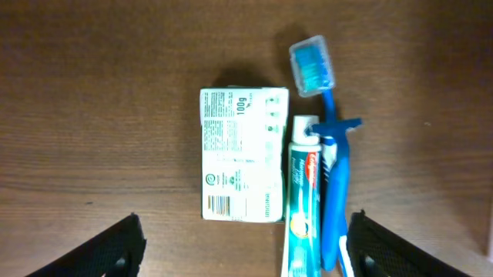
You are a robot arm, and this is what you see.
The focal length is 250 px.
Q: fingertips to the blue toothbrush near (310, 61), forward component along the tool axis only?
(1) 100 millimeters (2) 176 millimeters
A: 1
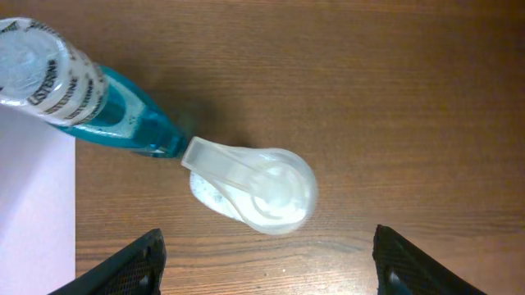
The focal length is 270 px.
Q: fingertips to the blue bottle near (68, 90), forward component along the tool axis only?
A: 22 millimeters
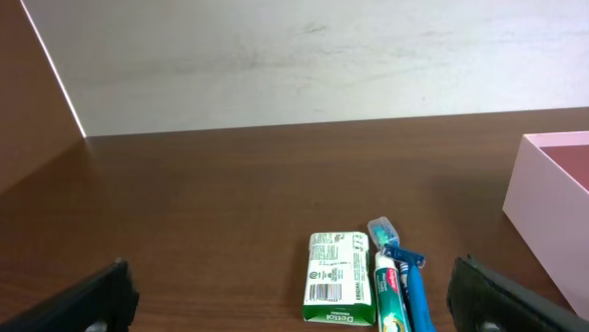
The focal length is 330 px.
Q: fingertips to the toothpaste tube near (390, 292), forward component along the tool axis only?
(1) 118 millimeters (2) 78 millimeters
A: 1
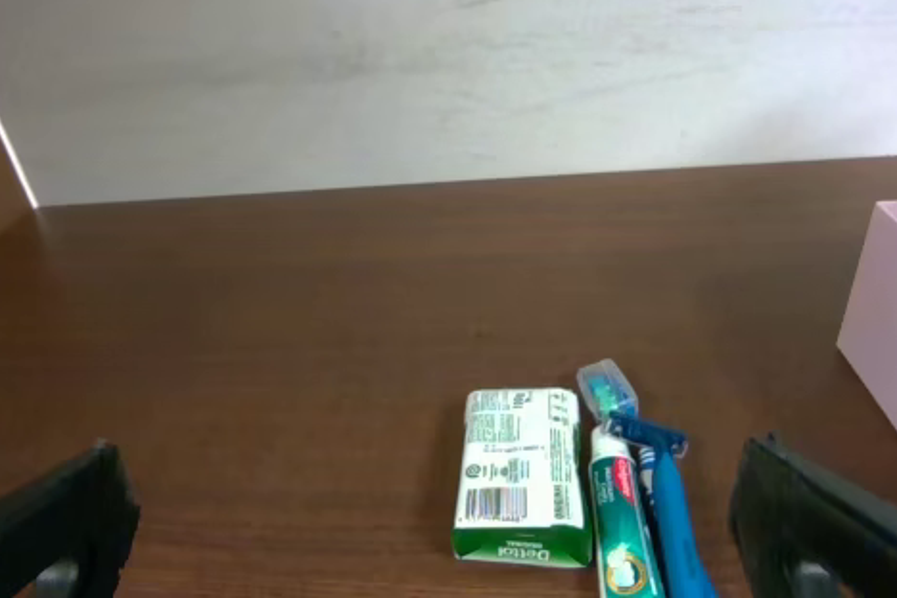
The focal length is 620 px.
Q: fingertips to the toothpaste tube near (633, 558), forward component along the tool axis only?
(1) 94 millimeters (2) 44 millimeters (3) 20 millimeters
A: 1
